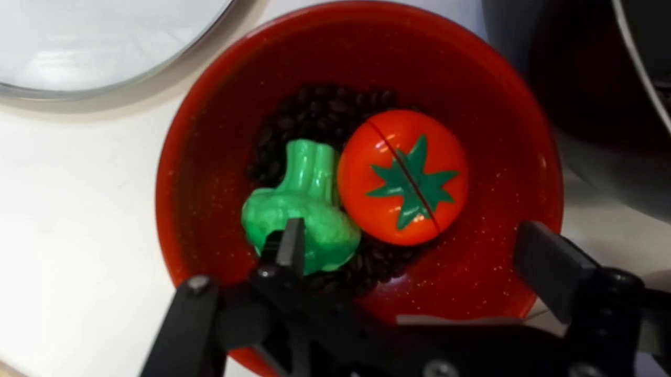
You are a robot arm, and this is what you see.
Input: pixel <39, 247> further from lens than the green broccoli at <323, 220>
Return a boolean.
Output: True
